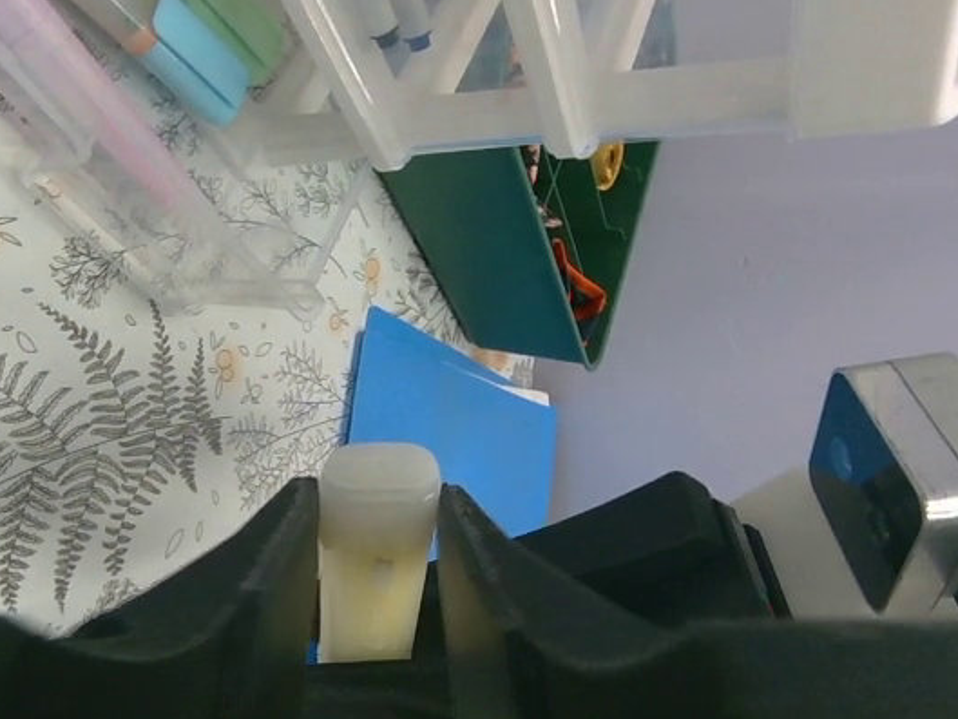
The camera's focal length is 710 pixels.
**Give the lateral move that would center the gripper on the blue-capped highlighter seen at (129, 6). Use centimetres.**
7.6 to the left

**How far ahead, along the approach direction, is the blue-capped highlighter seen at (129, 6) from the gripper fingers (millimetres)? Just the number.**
147

